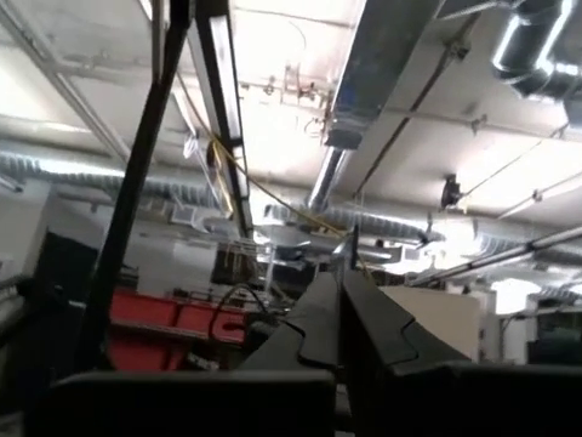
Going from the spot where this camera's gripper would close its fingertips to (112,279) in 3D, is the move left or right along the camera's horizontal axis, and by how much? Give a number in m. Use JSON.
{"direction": "left", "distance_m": 0.349}

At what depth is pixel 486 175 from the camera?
3.997 m

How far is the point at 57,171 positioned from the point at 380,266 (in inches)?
163.17

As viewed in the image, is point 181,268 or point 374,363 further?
point 181,268

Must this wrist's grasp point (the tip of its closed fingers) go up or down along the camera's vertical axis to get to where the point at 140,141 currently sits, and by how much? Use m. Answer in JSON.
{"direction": "up", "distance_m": 0.180}

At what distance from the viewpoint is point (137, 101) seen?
3.575 metres

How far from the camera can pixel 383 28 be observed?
200.6 cm

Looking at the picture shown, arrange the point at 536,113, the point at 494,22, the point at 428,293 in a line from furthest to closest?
the point at 536,113
the point at 494,22
the point at 428,293

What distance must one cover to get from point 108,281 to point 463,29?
2.537 m

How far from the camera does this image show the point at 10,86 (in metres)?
3.650

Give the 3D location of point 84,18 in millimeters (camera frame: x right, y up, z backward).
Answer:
(-1453, 1400, -2765)

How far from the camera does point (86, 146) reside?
14.387 ft

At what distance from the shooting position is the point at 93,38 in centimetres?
292.7

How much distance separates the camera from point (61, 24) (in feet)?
9.307

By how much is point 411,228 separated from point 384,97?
8.429ft

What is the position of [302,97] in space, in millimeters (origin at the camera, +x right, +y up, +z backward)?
(90, 946, -3113)

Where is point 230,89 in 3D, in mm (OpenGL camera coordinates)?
(-326, 698, -2145)

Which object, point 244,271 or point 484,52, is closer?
point 484,52

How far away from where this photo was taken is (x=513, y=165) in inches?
149.02

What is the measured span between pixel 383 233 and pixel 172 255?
2712 mm

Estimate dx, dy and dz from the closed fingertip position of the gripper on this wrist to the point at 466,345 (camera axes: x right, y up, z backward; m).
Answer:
(0.236, -0.160, -0.444)

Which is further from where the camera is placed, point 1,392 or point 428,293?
point 1,392

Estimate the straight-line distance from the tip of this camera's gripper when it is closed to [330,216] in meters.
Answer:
4.683

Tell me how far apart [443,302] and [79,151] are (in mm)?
4748

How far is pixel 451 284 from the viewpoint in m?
5.502

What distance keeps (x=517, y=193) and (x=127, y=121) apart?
409.4cm

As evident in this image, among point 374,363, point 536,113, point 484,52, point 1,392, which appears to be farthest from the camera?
point 1,392
